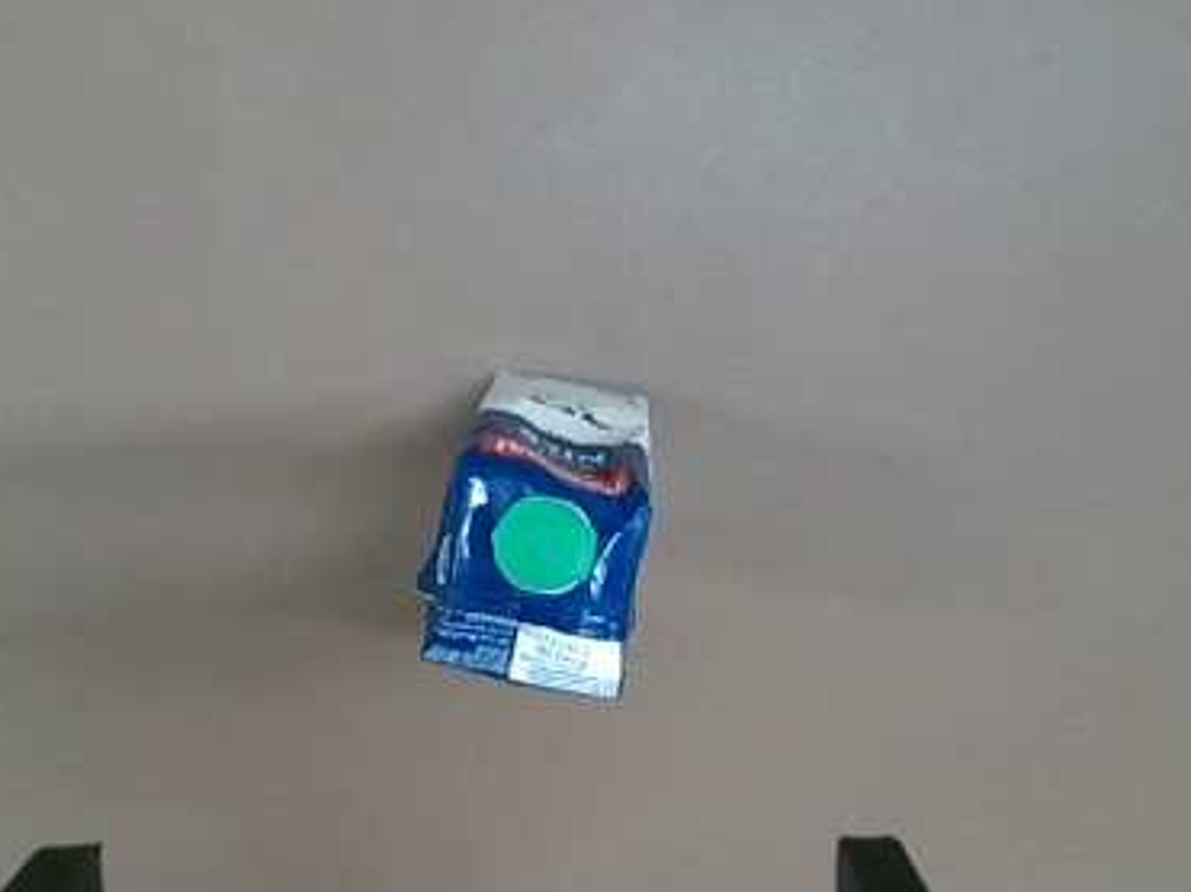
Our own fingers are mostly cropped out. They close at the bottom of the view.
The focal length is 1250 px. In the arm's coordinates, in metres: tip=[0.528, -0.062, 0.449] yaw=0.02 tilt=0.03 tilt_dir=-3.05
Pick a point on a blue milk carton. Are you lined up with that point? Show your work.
Blue milk carton: pixel (528, 579)
Spot straight below the gripper: (538, 497)
Offset right in the image ≈ -0.004 m
Offset up in the image ≈ -0.026 m
Image right, in the arm's axes = (cos(yaw), sin(yaw)) = (cos(0.02), sin(0.02)) = (1.000, 0.020)
Image up, in the arm's axes = (-sin(yaw), cos(yaw)) = (-0.020, 1.000)
Move = offset right × image right + offset up × image up = -0.004 × (1.000, 0.020) + (-0.026) × (-0.020, 1.000) = (-0.003, -0.026) m
Goal = tip + move = (0.528, -0.062) + (-0.003, -0.026) = (0.525, -0.088) m
Length of the move = √((-0.003)² + (-0.026)²) = 0.026 m
Lined up (within 0.02 m)? 0.026 ≥ 0.02, so no
